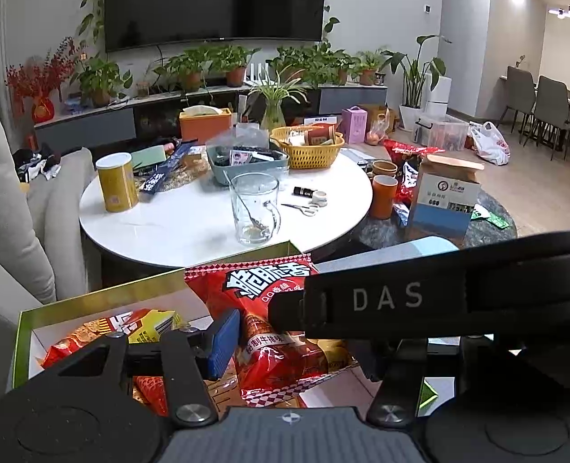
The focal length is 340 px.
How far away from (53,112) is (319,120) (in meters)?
1.82

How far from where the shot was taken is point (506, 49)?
321.2 cm

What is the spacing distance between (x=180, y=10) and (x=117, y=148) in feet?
3.29

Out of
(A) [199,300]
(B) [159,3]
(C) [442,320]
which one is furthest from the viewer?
(B) [159,3]

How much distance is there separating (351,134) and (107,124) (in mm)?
1683

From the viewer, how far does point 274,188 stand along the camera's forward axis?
0.56 m

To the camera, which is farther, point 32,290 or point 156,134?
point 156,134

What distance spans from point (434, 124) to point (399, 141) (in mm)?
322

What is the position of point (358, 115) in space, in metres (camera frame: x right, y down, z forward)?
(0.535, -0.846, 2.318)

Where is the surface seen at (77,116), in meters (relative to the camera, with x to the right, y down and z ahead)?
(-1.271, -0.706, 1.699)

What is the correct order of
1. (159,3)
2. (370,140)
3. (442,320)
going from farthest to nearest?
1. (370,140)
2. (159,3)
3. (442,320)

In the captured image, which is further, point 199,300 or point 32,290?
point 32,290

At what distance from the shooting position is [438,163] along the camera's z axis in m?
0.64

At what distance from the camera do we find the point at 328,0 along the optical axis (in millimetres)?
2167

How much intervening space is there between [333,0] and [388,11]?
59.2cm

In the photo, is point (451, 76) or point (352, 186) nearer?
point (352, 186)

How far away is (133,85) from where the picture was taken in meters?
1.91

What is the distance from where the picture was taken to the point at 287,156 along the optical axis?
81.3 cm

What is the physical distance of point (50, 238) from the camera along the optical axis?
52.2cm

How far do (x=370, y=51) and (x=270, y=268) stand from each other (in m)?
2.94

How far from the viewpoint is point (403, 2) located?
2.43 meters

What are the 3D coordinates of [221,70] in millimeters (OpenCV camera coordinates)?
(-428, -1083, 2056)

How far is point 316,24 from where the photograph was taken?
2.22m
